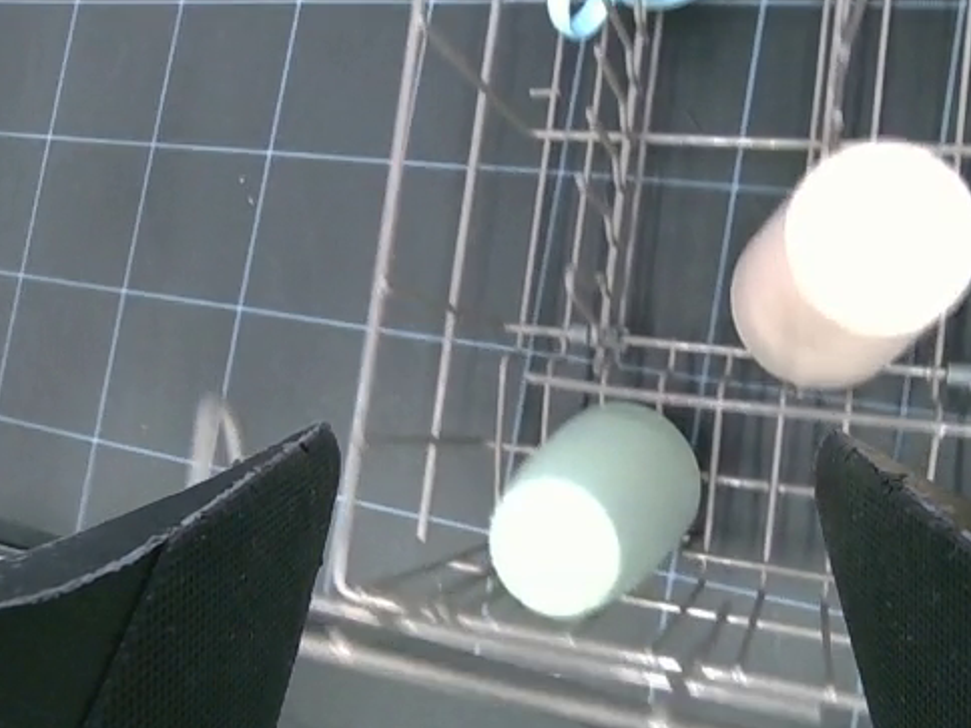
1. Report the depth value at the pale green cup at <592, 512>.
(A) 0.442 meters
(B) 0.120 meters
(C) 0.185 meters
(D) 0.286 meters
D
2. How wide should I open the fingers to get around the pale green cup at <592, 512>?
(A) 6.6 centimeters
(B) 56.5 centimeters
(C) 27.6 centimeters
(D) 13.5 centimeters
A
